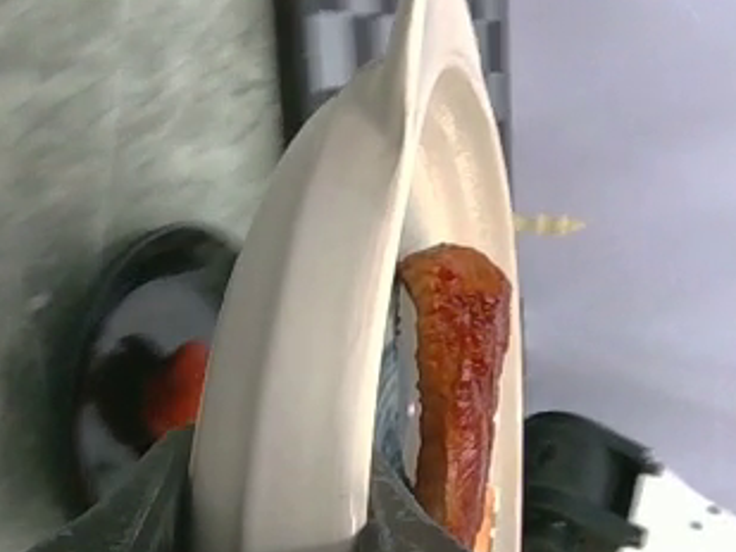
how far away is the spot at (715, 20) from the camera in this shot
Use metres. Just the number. 0.720
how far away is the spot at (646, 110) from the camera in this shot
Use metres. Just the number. 0.752
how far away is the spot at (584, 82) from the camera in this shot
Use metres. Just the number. 0.767
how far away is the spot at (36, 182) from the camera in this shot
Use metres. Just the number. 0.321
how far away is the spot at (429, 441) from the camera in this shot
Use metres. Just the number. 0.185
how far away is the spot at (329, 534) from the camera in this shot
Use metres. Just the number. 0.099
